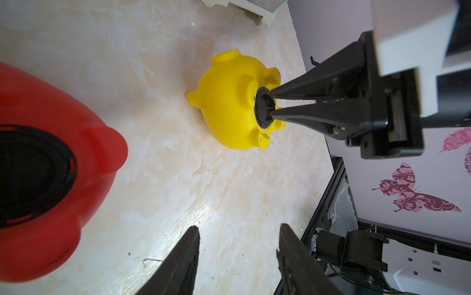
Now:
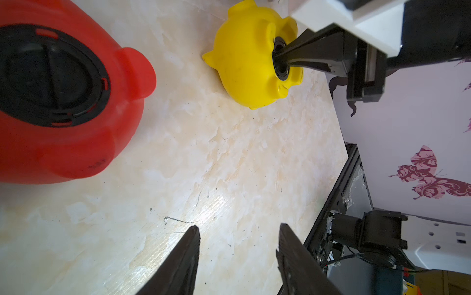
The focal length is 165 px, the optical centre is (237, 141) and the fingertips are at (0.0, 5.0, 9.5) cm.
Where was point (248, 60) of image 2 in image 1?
[230, 113]
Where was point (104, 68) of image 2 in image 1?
[69, 150]
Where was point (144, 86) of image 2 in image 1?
[114, 161]
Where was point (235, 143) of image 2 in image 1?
[220, 172]
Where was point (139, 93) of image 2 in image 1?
[109, 169]
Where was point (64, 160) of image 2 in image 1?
[22, 260]
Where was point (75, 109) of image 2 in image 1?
[35, 201]
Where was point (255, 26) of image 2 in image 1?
[237, 83]
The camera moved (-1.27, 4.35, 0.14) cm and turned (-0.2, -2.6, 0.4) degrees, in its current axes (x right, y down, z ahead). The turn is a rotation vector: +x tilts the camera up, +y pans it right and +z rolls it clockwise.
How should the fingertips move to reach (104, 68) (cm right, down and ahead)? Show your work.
In image 1: (69, 150)
Lens distortion: small
Without the rotation = (69, 150) rotated by (0.2, 2.6, -0.4) degrees = (84, 150)
Disparity in y = 150 - 68 = 82 px
Pixels from centre = 150 - 141 = 9 px
Depth = (focal length * move down - pixels from centre * move ahead) / disparity = (165 * 4.35 - 9 * 0.14) / 82 = (717.75 - 1.26) / 82 = 716.49 / 82 = 8.7 cm
Right of the camera ~ -7.1 cm
Down from the camera ~ -3.6 cm
Offset = (right, down, depth) - fingertips = (-7.1, -3.6, 8.7) - (0.0, 5.0, 9.5) = (-7.1, -8.6, -0.8) cm
Is that point where the fingertips would close? no
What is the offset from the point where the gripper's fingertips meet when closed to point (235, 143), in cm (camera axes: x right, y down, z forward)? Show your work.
In image 1: (220, 172)
Lens distortion: small
Without the rotation = (220, 172) rotated by (0.2, 2.6, -0.4) degrees = (228, 171)
Disparity in y = 171 - 143 = 28 px
Pixels from centre = 171 - 141 = 30 px
Depth = (focal length * move down - pixels from centre * move ahead) / disparity = (165 * 4.35 - 30 * 0.14) / 28 = (717.75 - 4.2) / 28 = 713.55 / 28 = 25.5 cm
Right of the camera = (x - centre x) * depth / focal length = (235 - 237) * 25.5 / 165 = -0.3 cm
Down from the camera = (y - centre y) * depth / focal length = (143 - 141) * 25.5 / 165 = 0.3 cm
Offset = (right, down, depth) - fingertips = (-0.3, 0.3, 25.5) - (0.0, 5.0, 9.5) = (-0.3, -4.7, 16.0) cm
Is that point where the fingertips would close? no
